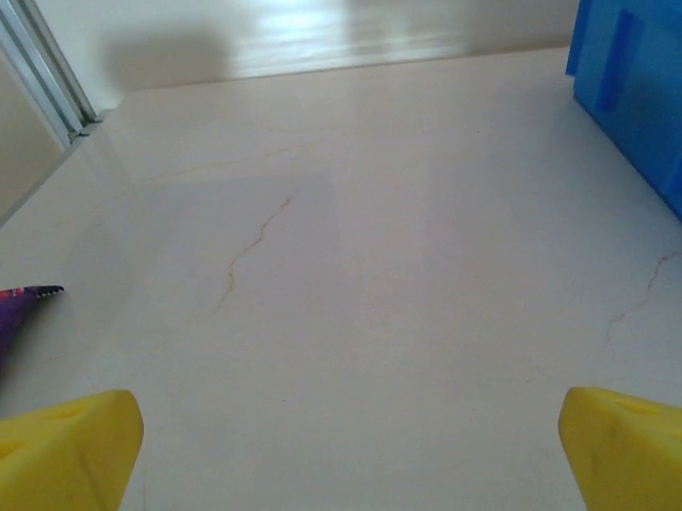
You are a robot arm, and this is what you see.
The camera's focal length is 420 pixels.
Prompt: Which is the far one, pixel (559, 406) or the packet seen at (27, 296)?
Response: the packet seen at (27, 296)

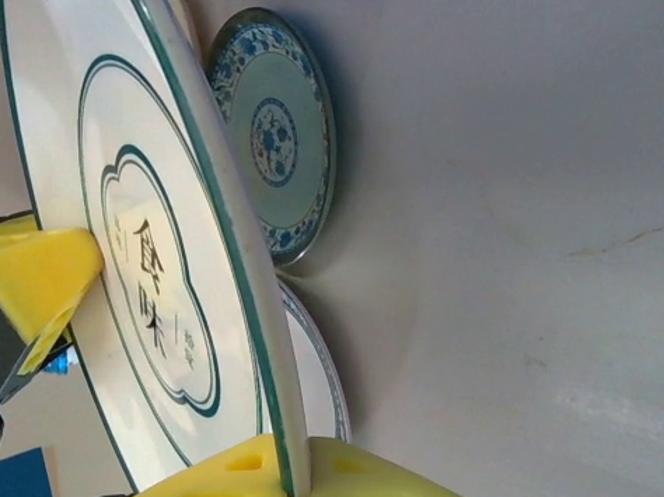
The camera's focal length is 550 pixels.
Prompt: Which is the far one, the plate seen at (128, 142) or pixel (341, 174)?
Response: pixel (341, 174)

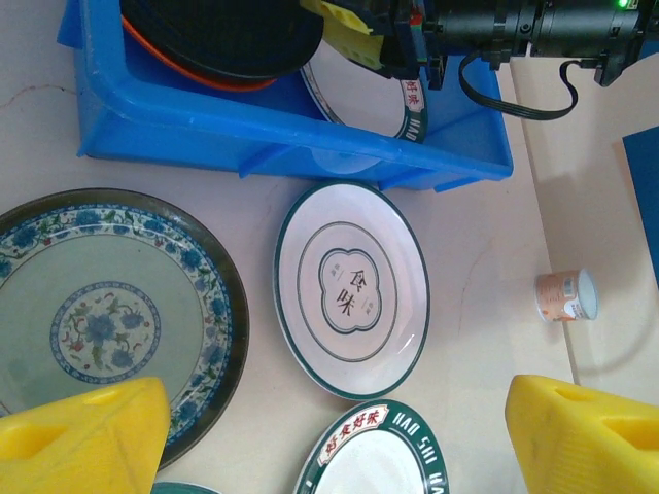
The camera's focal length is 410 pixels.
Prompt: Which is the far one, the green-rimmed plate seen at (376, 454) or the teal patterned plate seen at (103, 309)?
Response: the green-rimmed plate

